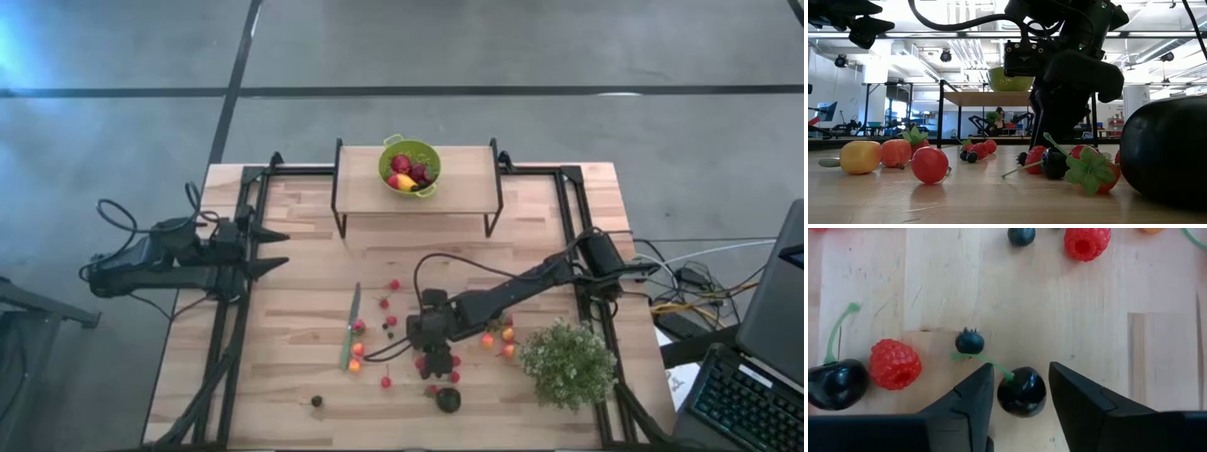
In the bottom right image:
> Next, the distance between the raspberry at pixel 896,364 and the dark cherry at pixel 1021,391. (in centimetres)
about 6.1 centimetres
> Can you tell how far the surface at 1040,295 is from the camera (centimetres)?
about 11.8 centimetres
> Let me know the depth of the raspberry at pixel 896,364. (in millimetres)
about 96 millimetres
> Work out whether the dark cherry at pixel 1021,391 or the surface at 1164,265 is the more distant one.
the surface at 1164,265
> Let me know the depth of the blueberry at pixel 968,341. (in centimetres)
about 11.1 centimetres
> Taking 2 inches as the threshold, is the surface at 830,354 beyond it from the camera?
yes
